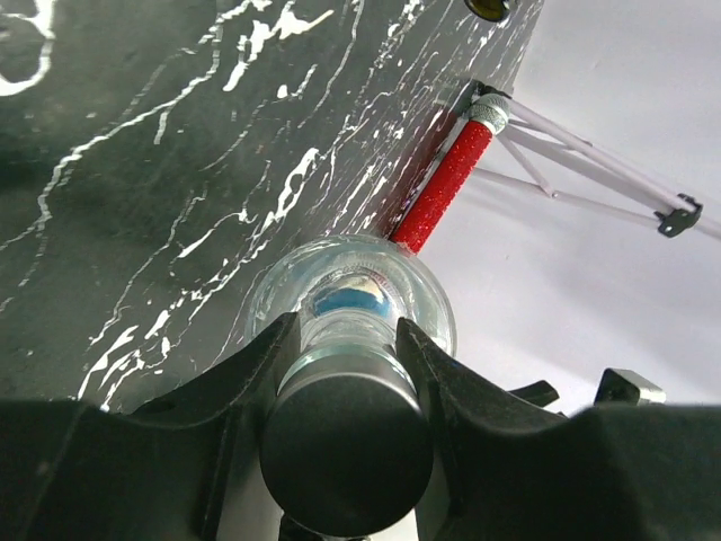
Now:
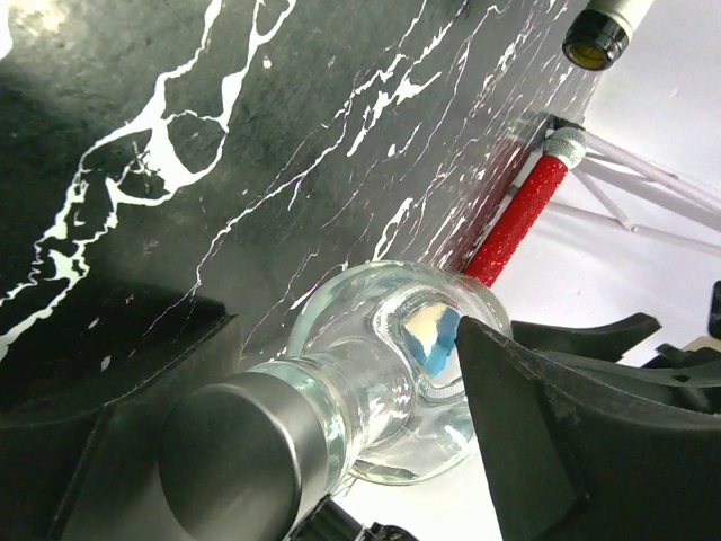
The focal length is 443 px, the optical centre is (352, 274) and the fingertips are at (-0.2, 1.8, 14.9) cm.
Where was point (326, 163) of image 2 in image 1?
[198, 96]
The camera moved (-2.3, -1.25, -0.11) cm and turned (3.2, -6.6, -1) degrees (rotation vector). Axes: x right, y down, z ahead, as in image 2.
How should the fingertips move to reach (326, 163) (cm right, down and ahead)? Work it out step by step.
Same point in image 1: (198, 96)
Lens distortion: small
With the camera's turn undone = (198, 96) rotated by (-3.2, 6.6, 1) degrees = (258, 127)
Shift in x = 258 − 326 = -68 px
Pixels from centre = 258 − 352 = -94 px
Depth = (focal length × move right − pixels from centre × move ahead) / shift = (443 × (-2.3) − (-94) × (-0.11)) / (-68) = (-1018.9 − 10.34) / (-68) = -1029.24 / (-68) = 15.1 cm
Right of the camera = (x − centre x) × depth / focal length = (326 − 352) × 15.1 / 443 = -0.9 cm
Down from the camera = (y − centre y) × depth / focal length = (163 − 274) × 15.1 / 443 = -3.8 cm
From the fingertips = (right, down, depth) − fingertips = (-0.9, -3.8, 15.1) − (-0.2, 1.8, 14.9) = (-0.7, -5.6, 0.2) cm
Would closing now pinch that exact spot? no
